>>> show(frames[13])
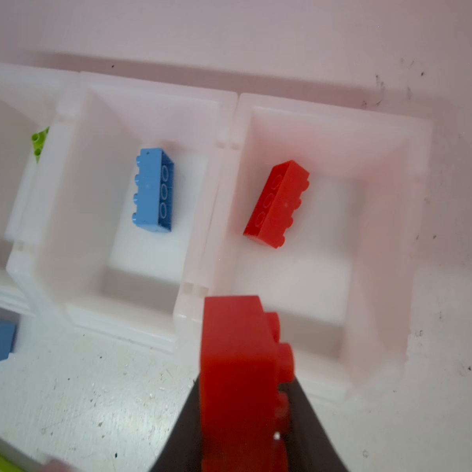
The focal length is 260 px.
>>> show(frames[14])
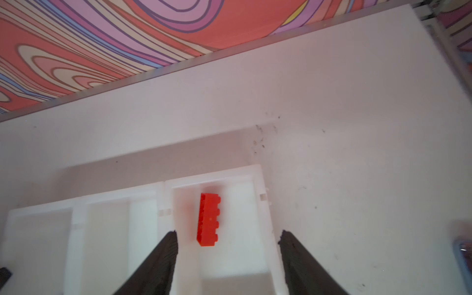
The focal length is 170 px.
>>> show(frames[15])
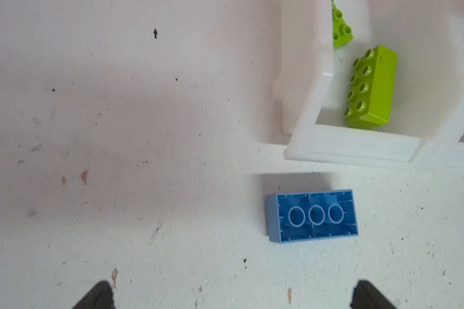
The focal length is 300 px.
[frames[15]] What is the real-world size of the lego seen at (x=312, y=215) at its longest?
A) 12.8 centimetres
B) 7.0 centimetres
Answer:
B
